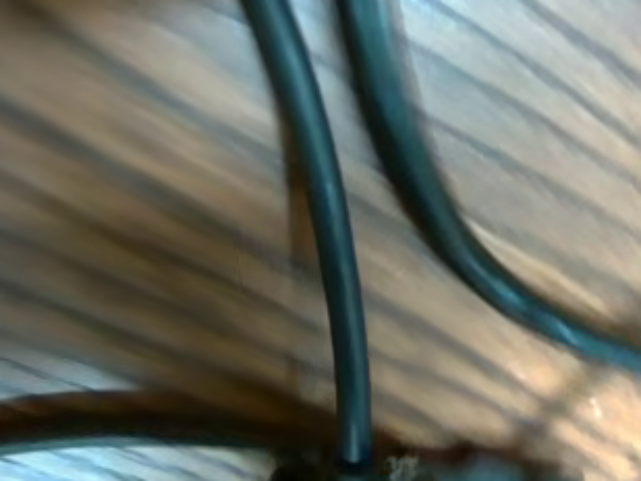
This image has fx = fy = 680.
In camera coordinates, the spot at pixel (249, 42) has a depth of 2.7 inches.
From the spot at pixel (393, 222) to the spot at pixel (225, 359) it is 1.1 inches.
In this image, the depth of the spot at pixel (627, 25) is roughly 3.0 inches.
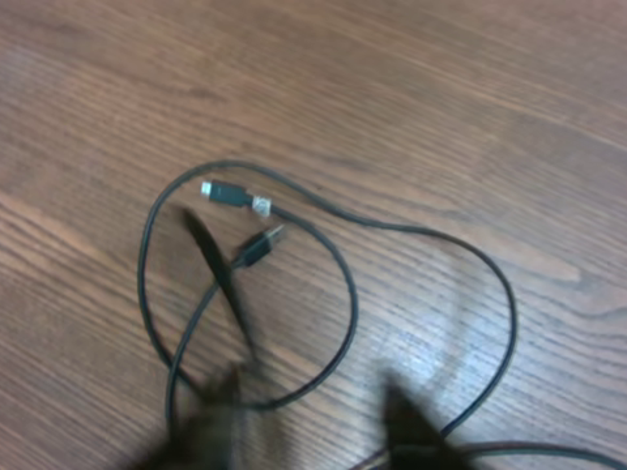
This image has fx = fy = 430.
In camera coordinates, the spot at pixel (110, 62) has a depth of 11.6 inches.
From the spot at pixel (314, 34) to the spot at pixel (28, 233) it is 9.1 inches.
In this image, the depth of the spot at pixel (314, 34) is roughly 11.8 inches.
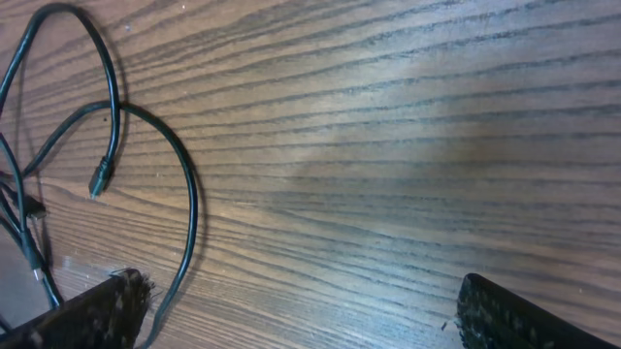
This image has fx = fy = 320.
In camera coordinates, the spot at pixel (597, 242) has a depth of 4.8 inches.
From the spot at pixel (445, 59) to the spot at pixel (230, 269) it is 6.6 inches.
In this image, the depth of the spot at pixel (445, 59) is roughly 5.0 inches.
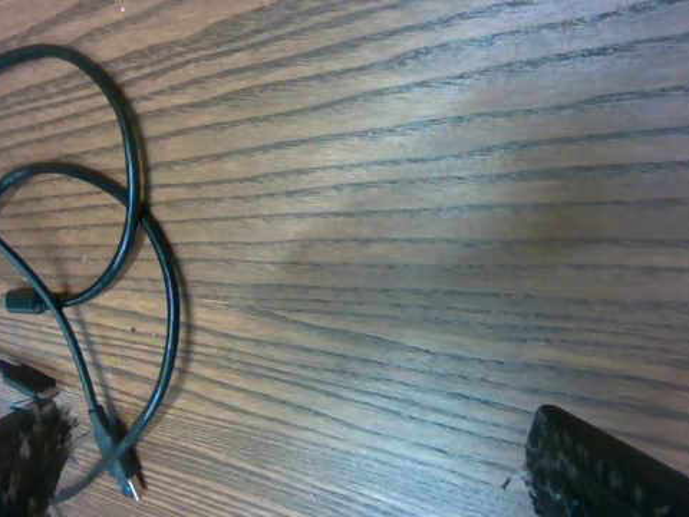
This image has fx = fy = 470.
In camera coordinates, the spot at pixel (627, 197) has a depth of 5.1 inches.
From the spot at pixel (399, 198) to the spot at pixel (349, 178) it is 0.7 inches.
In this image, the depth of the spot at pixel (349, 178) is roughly 5.9 inches.
